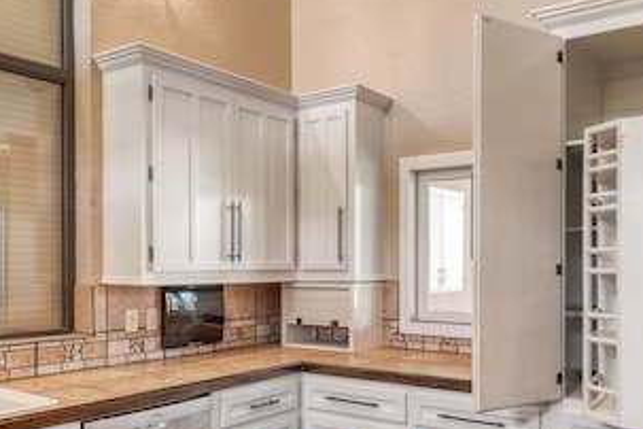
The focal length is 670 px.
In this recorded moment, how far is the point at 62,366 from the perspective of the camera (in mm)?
3024

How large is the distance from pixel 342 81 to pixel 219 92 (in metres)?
1.03

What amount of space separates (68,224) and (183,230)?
1.74 feet

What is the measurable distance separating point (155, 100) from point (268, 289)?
140 centimetres

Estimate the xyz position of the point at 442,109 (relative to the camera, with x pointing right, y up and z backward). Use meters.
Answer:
(0.68, 0.57, -3.74)

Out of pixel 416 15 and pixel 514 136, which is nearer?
pixel 514 136

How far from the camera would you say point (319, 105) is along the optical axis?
12.6 ft

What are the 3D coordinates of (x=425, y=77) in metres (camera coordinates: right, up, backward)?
(0.59, 0.76, -3.82)

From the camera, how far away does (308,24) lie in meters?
4.39

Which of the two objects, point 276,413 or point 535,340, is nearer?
point 535,340

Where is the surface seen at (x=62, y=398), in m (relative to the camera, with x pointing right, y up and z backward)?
(-0.94, -0.67, -2.47)

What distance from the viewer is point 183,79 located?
3234 mm

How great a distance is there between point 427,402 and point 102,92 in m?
2.06

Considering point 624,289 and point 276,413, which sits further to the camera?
point 276,413

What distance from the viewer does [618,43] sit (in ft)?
8.96

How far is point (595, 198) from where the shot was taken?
2.51 m

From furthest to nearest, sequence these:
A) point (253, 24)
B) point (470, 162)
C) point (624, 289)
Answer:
point (253, 24)
point (470, 162)
point (624, 289)

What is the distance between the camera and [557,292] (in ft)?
8.60

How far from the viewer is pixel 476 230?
242cm

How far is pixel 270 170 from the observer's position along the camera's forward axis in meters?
3.69

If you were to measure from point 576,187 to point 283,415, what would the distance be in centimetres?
171

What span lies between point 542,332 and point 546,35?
1170mm

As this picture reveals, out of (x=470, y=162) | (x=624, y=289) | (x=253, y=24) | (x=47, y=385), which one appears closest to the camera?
(x=624, y=289)
